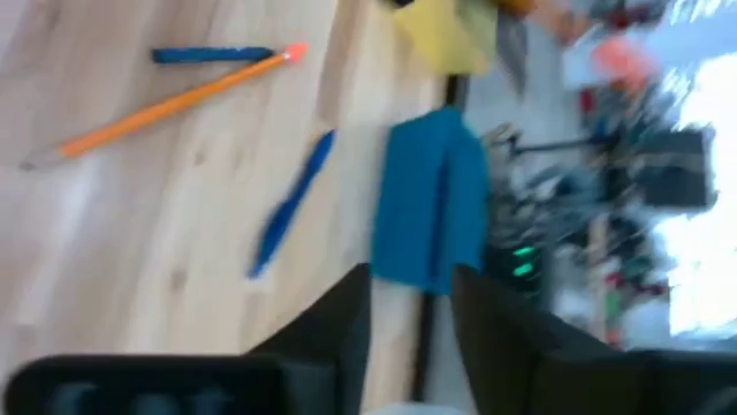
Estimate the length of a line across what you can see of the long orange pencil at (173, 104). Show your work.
Physical size ~ 19.3 cm
Edges: (23, 167), (305, 50)
Size in pixels = sqrt((305 - 23)**2 + (167 - 50)**2) = 305 px
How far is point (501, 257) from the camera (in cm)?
265.6
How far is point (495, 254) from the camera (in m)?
2.686
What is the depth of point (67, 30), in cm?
17.4
